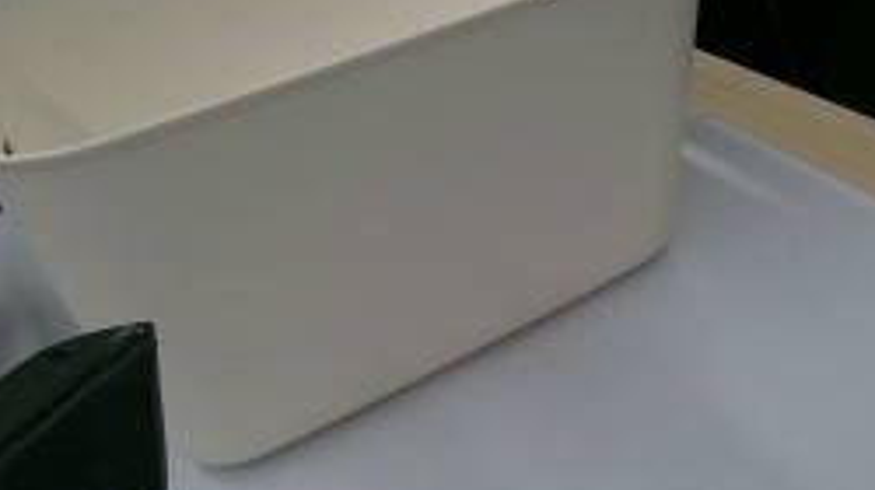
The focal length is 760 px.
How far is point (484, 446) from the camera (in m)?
0.283
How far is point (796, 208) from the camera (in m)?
0.361
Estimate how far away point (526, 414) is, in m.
0.291
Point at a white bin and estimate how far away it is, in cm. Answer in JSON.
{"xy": [320, 138], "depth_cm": 22.0}
